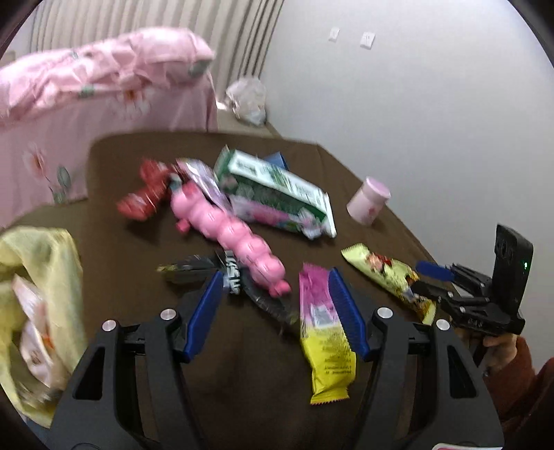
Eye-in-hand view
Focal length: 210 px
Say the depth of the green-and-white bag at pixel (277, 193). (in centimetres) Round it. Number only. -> 24
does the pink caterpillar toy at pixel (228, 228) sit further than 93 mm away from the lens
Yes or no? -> Yes
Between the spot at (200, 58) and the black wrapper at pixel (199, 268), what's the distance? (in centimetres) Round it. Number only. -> 35
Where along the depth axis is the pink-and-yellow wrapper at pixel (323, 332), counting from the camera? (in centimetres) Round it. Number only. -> 15
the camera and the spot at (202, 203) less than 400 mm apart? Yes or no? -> Yes
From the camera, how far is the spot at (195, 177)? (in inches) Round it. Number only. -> 10
